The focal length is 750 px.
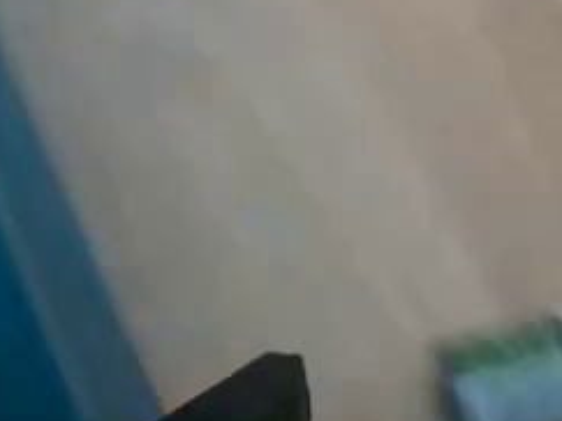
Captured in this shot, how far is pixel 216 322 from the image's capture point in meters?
0.148

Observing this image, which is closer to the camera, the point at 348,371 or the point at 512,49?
the point at 348,371

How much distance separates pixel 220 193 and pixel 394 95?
0.043 m

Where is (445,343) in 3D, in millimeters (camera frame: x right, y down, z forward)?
(31, 25, 138)

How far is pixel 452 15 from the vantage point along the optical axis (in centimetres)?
17.1

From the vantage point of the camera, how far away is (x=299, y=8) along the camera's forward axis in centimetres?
17.9

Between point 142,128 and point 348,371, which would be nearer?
point 348,371

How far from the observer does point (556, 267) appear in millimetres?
140

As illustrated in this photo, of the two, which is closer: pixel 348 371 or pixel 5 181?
pixel 348 371

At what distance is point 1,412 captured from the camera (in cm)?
14.8

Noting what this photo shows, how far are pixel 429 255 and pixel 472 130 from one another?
0.030m

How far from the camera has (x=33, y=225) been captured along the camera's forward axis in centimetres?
16.5

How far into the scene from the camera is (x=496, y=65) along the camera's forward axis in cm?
16.3

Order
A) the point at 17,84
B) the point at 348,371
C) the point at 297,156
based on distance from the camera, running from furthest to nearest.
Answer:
the point at 17,84
the point at 297,156
the point at 348,371

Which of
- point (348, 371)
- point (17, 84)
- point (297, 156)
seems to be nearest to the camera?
point (348, 371)

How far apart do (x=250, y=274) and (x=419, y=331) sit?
0.035m

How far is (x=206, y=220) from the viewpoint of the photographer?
15.9cm

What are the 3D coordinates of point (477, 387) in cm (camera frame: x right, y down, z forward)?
(3.5, 3.1, 12.8)

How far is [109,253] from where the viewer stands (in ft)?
0.523

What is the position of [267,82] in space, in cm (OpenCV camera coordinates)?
(-0.2, -2.8, 17.1)

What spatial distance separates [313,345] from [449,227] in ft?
0.117

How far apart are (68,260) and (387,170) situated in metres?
0.067
